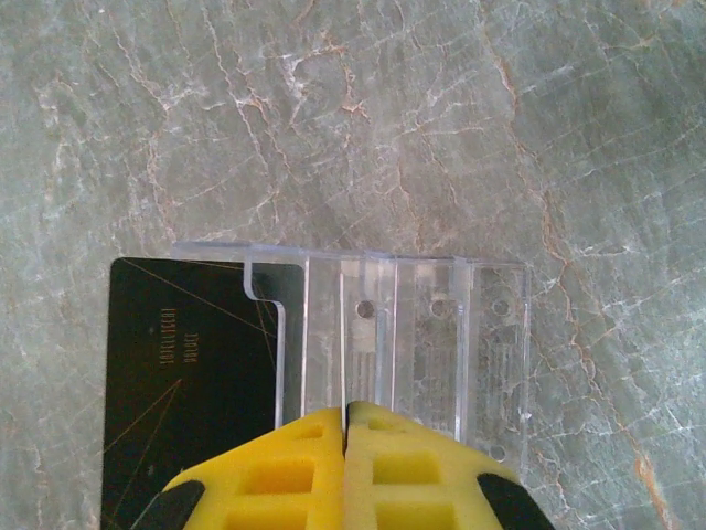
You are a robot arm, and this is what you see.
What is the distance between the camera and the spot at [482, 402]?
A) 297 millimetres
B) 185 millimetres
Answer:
B
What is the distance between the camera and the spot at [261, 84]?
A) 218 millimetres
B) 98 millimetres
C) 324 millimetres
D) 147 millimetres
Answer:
A
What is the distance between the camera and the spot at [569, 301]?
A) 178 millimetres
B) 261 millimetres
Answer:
A
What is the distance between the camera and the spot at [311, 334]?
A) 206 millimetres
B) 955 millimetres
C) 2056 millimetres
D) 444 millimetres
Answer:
A
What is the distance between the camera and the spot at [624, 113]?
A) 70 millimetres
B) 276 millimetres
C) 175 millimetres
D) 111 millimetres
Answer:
C
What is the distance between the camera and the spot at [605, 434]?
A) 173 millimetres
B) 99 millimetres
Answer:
A
